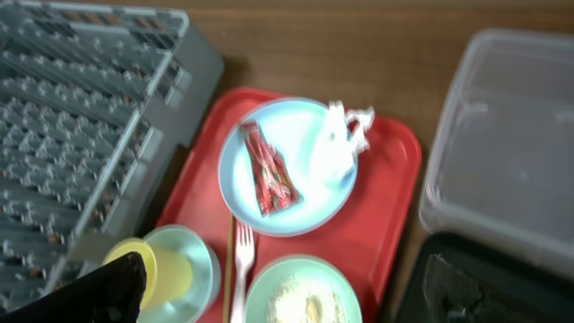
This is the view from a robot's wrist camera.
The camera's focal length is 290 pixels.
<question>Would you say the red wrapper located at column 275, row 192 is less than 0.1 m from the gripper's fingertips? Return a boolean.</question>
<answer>false</answer>
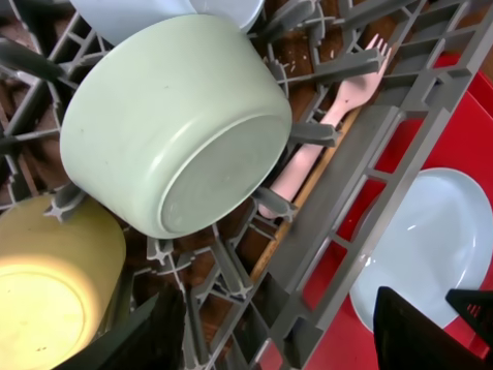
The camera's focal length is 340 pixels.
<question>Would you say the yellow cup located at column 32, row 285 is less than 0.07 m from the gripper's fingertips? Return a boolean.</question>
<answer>false</answer>
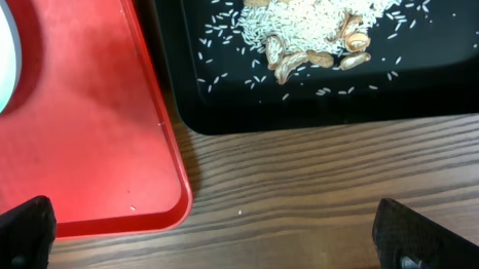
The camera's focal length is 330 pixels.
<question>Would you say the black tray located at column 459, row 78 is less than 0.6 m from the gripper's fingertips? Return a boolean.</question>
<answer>true</answer>
